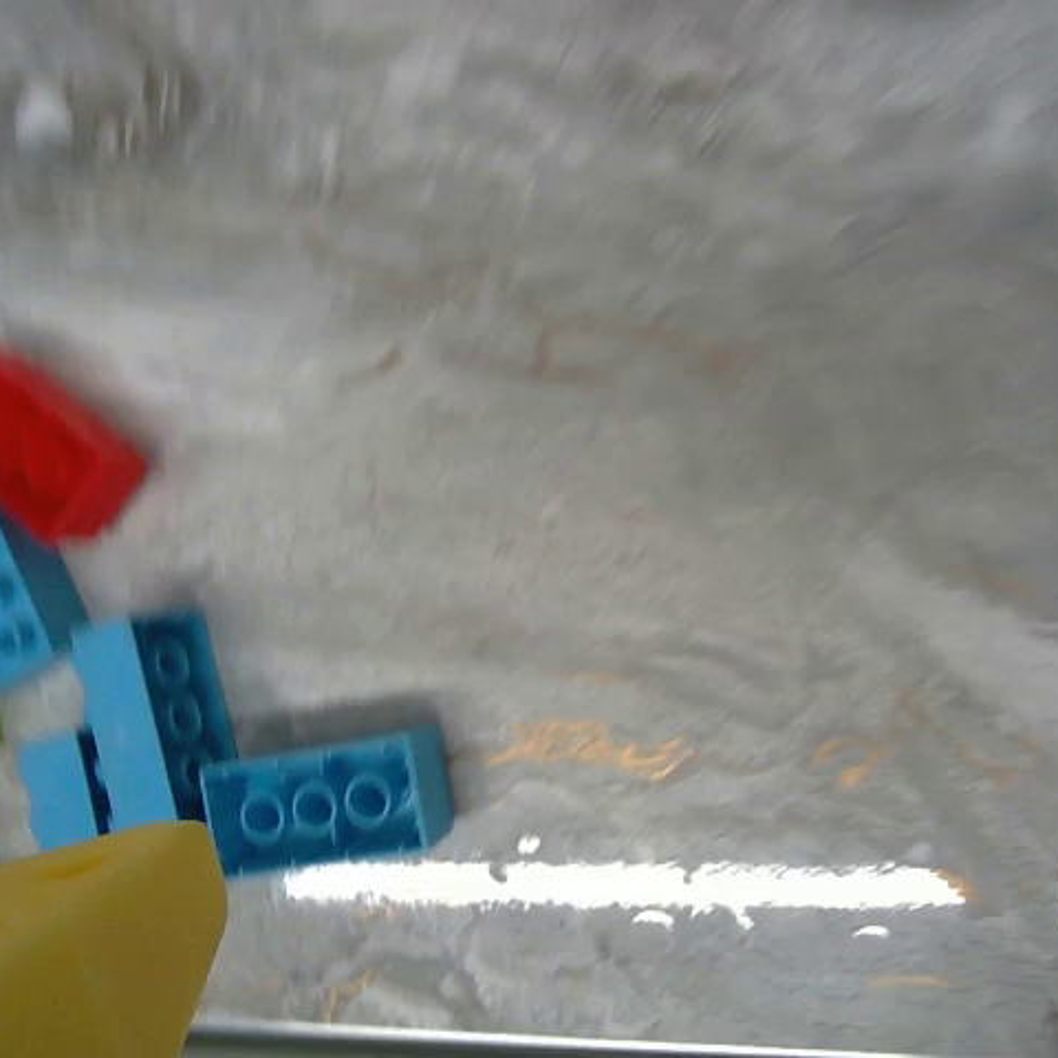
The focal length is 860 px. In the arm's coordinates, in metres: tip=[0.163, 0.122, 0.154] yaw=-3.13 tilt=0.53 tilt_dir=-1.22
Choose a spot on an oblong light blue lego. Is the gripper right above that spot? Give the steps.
Oblong light blue lego: at (1, 594)
Where the gripper would land: (741, 685)
Error right in the picture ≈ -0.216 m
Error up in the picture ≈ 0.028 m
Picture right, in the arm's axes = (cos(yaw), sin(yaw)) = (cos(-3.13), sin(-3.13)) = (-1.000, -0.012)
Picture up, in the arm's axes = (-sin(yaw), cos(yaw)) = (0.012, -1.000)
Move = error right × picture right + error up × picture up = -0.216 × (-1.000, -0.012) + 0.028 × (0.012, -1.000) = (0.216, -0.025) m
New position = tip + move = (0.163, 0.122) + (0.216, -0.025) = (0.379, 0.097) m
Distance to move = √(0.216² + (-0.025)²) = 0.217 m
Lined up (within 0.02 m)? 0.217 ≥ 0.02, so no
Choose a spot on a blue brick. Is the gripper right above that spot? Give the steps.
Blue brick: at (353, 799)
Where the gripper would land: (741, 685)
Error right in the picture ≈ -0.104 m
Error up in the picture ≈ -0.030 m
Picture right, in the arm's axes = (cos(yaw), sin(yaw)) = (cos(-3.13), sin(-3.13)) = (-1.000, -0.012)
Picture up, in the arm's axes = (-sin(yaw), cos(yaw)) = (0.012, -1.000)
Move = error right × picture right + error up × picture up = -0.104 × (-1.000, -0.012) + (-0.030) × (0.012, -1.000) = (0.104, 0.031) m
New position = tip + move = (0.163, 0.122) + (0.104, 0.031) = (0.267, 0.153) m
Distance to move = √(0.104² + 0.031²) = 0.109 m
Lined up (within 0.02 m)? 0.109 ≥ 0.02, so no
